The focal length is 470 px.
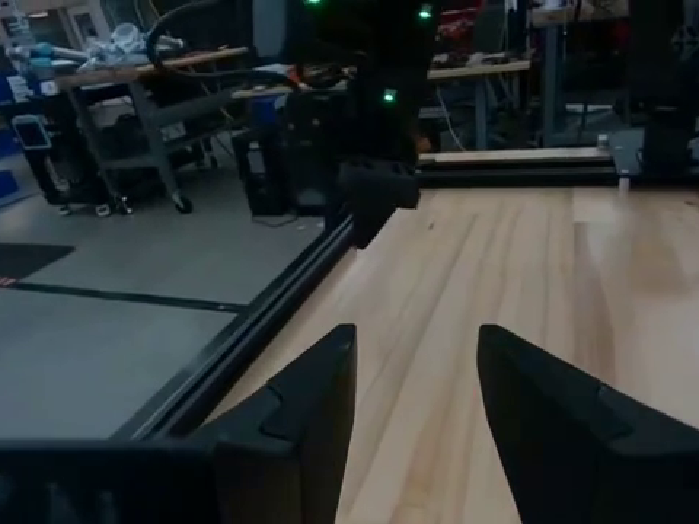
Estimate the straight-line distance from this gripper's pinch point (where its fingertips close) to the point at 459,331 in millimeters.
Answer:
290

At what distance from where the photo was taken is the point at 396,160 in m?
0.35

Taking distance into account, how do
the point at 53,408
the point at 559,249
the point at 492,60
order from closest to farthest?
the point at 559,249 → the point at 53,408 → the point at 492,60

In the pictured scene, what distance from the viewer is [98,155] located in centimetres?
362.2

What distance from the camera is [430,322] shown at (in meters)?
0.40

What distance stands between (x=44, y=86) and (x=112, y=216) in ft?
3.23

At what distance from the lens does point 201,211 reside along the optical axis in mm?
3559

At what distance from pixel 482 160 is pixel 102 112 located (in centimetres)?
366.8

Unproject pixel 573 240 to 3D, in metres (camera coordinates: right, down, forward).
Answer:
(0.241, -0.023, 0.490)

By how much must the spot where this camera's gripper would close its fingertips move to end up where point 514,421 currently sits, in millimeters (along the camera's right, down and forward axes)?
(12, 9, -26)

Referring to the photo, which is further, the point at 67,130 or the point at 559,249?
the point at 67,130

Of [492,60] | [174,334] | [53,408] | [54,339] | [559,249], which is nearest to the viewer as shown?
[559,249]

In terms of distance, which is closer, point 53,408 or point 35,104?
point 53,408

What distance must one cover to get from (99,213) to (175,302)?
2.06 meters

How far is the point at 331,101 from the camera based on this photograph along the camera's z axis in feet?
1.13

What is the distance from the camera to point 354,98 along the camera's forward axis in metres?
0.34

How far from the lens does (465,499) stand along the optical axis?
9.94 inches

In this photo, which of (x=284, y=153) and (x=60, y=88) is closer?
(x=284, y=153)

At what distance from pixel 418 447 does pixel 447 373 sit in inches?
2.76

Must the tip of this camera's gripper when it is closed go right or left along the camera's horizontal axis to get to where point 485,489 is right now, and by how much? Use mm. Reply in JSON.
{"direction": "right", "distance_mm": 58}

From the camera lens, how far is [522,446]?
0.263 feet

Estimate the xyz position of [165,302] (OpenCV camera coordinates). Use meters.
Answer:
(-0.888, 0.194, 2.352)

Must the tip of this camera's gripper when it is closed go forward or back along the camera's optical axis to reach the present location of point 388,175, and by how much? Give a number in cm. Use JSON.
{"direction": "forward", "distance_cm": 20.3}

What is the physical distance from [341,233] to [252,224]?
2658 millimetres

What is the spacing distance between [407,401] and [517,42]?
2.64 meters

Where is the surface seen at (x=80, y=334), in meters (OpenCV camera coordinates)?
(-1.216, 0.328, 2.220)

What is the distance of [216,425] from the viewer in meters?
0.06
